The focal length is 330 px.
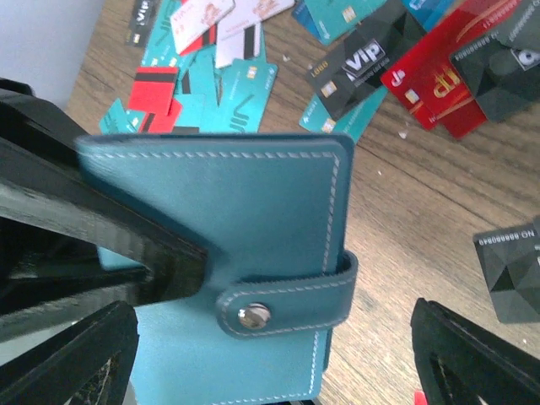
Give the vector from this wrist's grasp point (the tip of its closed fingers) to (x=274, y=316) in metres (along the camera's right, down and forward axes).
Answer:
(0.000, 0.002, 0.008)

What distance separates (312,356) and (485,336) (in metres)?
0.065

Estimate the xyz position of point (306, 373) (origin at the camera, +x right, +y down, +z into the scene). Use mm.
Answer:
(14, 64, 123)

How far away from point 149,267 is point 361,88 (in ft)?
0.703

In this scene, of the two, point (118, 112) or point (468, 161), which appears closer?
point (468, 161)

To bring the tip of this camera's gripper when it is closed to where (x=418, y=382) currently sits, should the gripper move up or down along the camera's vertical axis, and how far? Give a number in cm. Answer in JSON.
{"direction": "down", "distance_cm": 8.4}

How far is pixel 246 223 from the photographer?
95 mm

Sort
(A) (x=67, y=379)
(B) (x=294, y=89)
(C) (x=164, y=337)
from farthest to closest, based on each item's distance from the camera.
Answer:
1. (B) (x=294, y=89)
2. (C) (x=164, y=337)
3. (A) (x=67, y=379)

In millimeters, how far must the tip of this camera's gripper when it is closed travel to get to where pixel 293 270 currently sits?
16

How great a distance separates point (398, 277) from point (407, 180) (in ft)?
0.220

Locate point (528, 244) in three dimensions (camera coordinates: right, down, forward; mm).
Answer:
(149, 24, 187)

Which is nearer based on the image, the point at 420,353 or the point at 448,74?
the point at 420,353

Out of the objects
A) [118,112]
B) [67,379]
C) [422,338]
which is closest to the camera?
[67,379]

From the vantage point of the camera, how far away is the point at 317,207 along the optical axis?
0.094 meters

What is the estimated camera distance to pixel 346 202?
0.313 feet

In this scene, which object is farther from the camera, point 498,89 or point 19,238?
point 498,89

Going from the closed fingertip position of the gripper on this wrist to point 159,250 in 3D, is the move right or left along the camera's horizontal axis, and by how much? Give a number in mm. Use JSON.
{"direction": "left", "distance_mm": 32}

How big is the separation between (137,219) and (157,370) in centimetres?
6.2

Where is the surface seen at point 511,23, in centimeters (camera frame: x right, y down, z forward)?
(14.7, -10.8, 19.7)

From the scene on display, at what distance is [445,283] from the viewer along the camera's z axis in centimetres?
20.9

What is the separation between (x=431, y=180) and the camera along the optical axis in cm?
21.8

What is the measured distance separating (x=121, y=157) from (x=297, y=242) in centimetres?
5.4

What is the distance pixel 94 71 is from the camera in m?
0.476

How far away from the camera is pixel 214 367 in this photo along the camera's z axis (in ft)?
0.384

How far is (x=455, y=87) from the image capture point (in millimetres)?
212

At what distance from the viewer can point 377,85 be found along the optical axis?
242mm
